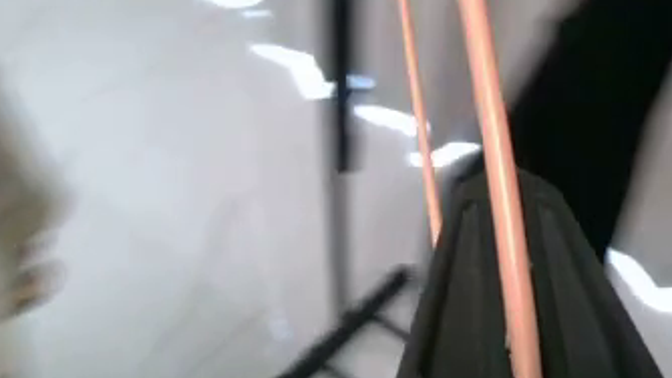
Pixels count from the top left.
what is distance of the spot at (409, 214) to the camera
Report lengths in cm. In camera coordinates, the spot at (409, 214) has a depth of 148 cm.
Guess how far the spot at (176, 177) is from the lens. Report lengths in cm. From the lens, the spot at (176, 177) is about 155 cm away.
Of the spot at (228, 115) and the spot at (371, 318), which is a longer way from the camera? Between the spot at (228, 115) and the spot at (371, 318), the object deeper in the scene is the spot at (228, 115).
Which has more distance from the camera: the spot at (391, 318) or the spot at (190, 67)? Comparing the spot at (391, 318) and the spot at (190, 67), the more distant object is the spot at (190, 67).
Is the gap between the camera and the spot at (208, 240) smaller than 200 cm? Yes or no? Yes.
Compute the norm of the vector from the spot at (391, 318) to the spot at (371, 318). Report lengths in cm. A string stretched from the spot at (391, 318) to the spot at (371, 318) would measure 4 cm.
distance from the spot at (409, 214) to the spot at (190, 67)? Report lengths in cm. As the crow flies, the spot at (409, 214) to the spot at (190, 67) is 73 cm.
